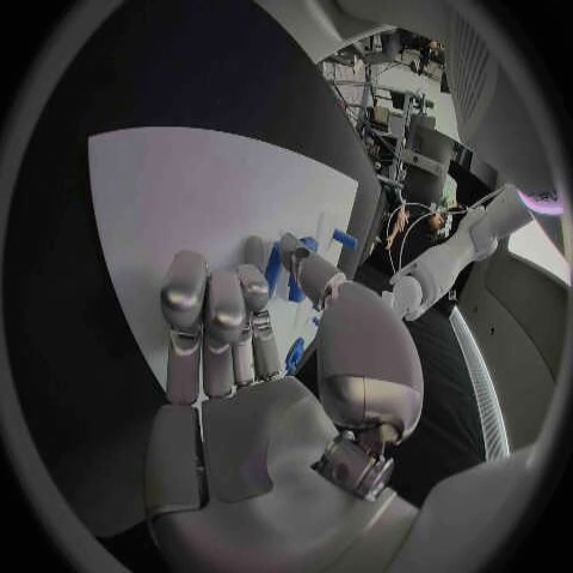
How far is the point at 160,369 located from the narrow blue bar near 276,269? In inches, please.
5.1 in
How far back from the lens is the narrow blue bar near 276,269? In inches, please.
6.2 in
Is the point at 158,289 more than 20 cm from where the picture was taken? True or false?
false
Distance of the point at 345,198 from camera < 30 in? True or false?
true
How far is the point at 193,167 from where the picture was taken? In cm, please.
7.9 cm
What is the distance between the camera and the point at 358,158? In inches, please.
10.8 in
